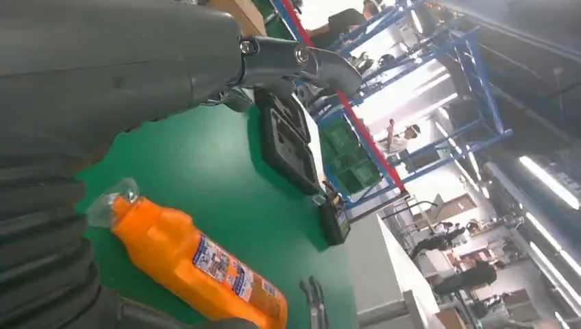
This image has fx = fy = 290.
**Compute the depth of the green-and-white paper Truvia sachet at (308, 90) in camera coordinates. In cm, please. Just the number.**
Green-and-white paper Truvia sachet not found.

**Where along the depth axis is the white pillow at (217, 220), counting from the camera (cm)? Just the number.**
No white pillow in view.

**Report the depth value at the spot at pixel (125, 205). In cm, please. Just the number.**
32.8

